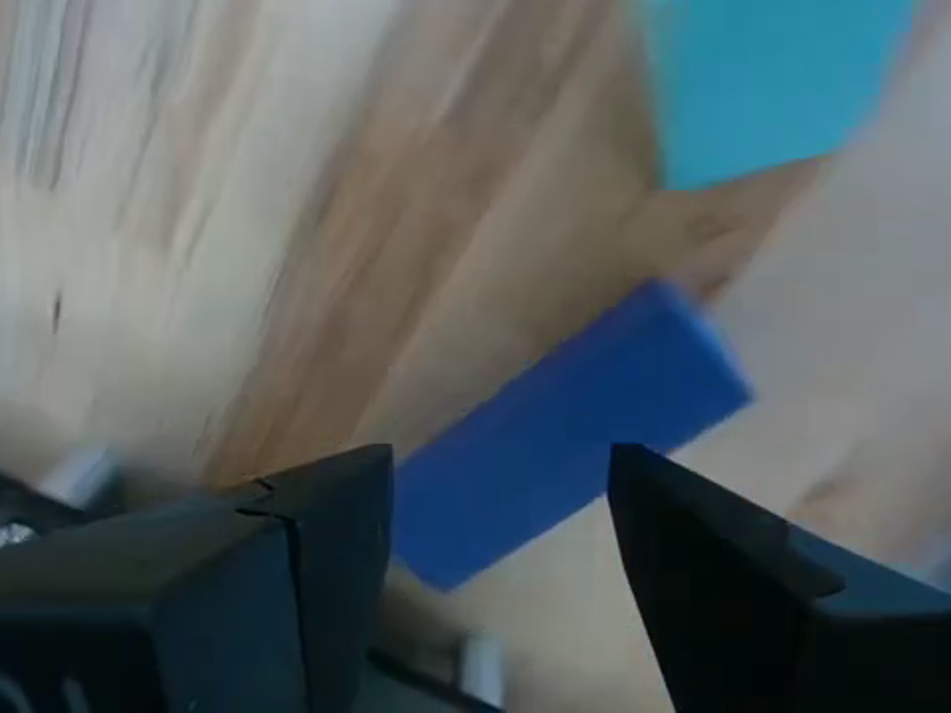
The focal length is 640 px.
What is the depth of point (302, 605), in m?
0.062
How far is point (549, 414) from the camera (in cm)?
12.0
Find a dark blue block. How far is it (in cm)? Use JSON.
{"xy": [636, 385], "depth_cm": 11.5}
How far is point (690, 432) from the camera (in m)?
0.117
